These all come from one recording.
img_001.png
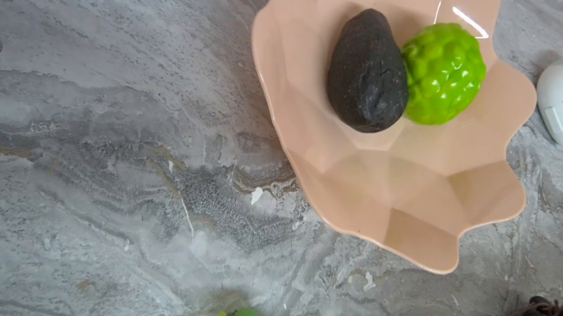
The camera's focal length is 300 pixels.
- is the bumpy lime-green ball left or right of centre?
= right
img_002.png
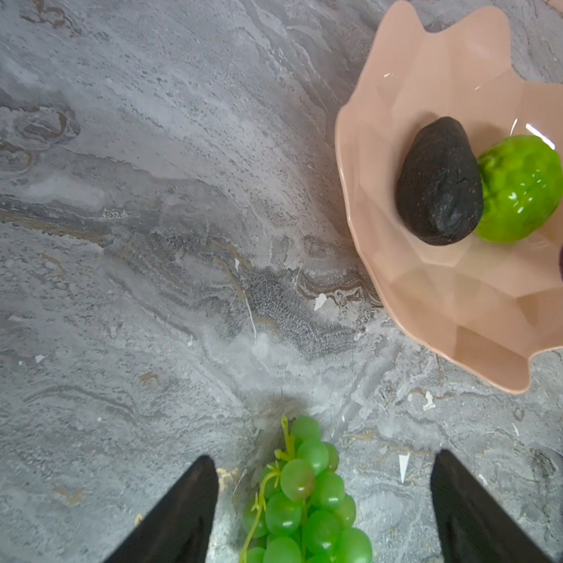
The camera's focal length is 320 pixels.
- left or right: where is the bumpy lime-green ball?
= right
